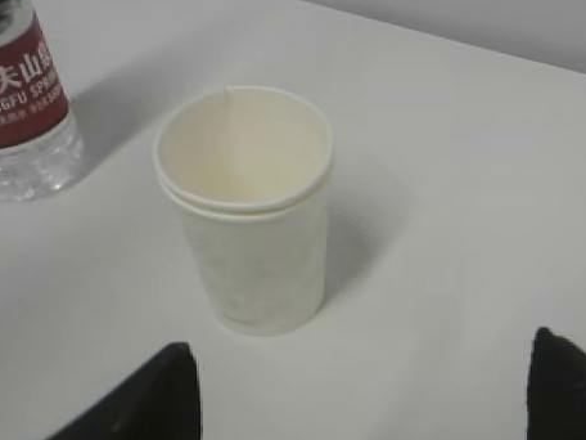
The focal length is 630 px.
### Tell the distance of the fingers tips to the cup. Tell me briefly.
About 10.4 cm.

